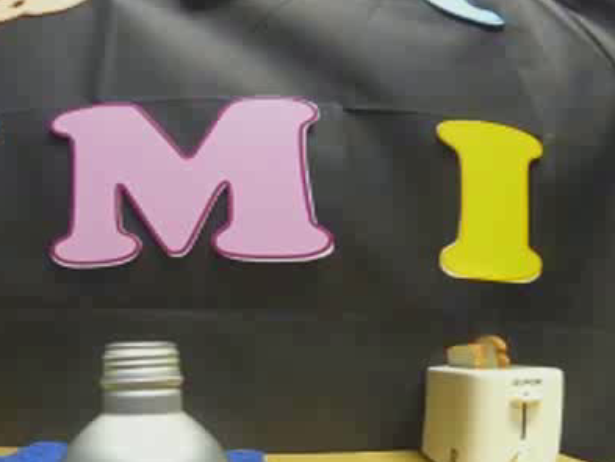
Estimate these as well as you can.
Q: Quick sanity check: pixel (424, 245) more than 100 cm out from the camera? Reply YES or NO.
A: NO
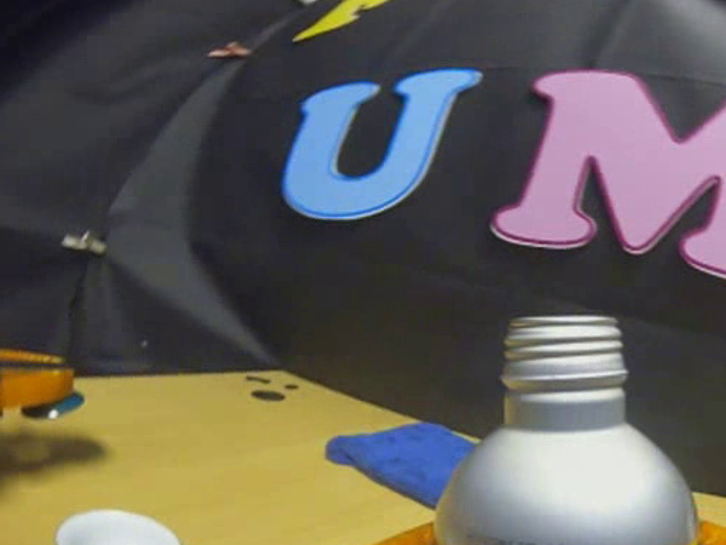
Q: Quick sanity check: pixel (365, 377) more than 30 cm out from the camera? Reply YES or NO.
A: YES
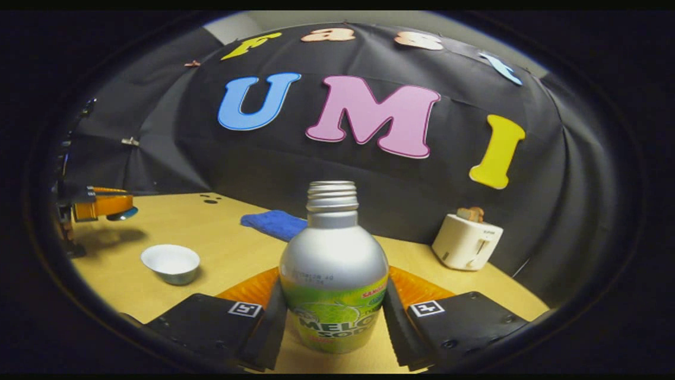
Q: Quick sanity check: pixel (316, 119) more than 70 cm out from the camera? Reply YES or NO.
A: NO
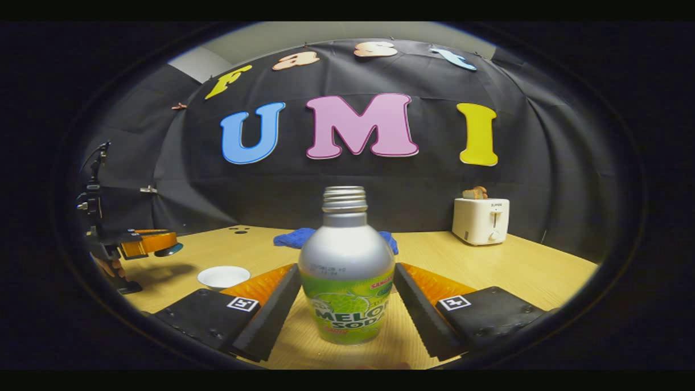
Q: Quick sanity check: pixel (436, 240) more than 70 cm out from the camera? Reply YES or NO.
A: NO
